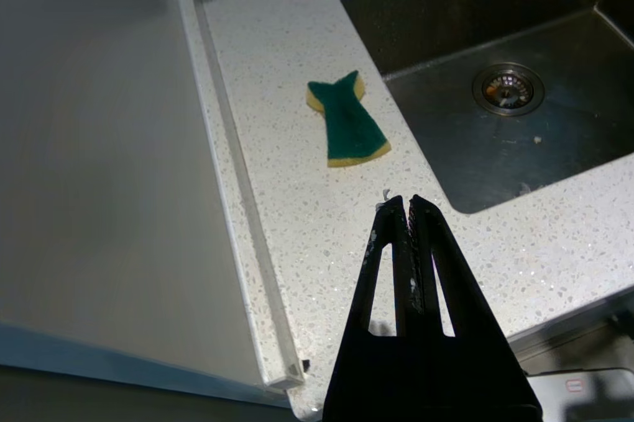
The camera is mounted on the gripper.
If this photo were printed and then turned round through a half circle, which side would the drain strainer be on, right or left? Left
In a camera coordinate system whose z axis points into the scene, would the sponge sit at a higher z than the drain strainer? No
A time-of-flight sensor at the camera times light round trips. Which gives the shorter round trip: the sponge or the drain strainer? The sponge
If you packed items into a bag while scanning the picture left to right, would the sponge go in after the drain strainer? No
